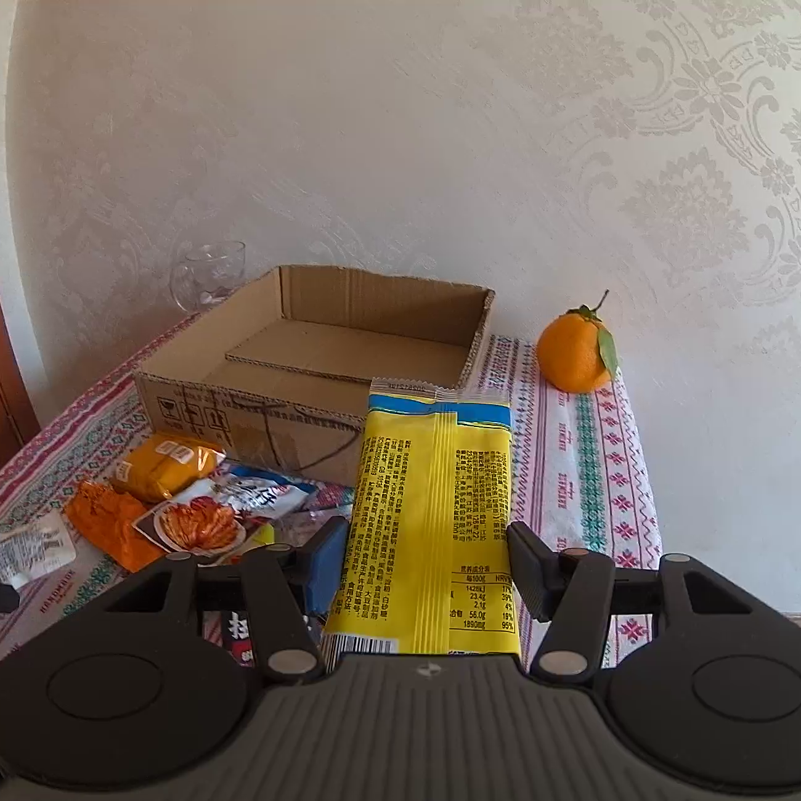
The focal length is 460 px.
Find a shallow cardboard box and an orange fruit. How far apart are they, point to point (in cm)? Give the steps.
Shallow cardboard box: pixel (271, 374), depth: about 41.6 cm
Orange fruit: pixel (575, 349), depth: about 42.7 cm
Difference in the image plane: about 29.4 cm
Depth difference = 42.7 - 41.6 = 1.1 cm
Distance = sqrt(difference in the image plane^2 + depth difference^2) = sqrt(29.4^2 + 1.1^2) = 29.4 cm
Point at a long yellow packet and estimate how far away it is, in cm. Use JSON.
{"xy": [425, 574], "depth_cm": 12.2}
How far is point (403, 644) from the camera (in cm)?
10.9
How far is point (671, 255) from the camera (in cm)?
44.1
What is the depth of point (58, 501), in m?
0.275
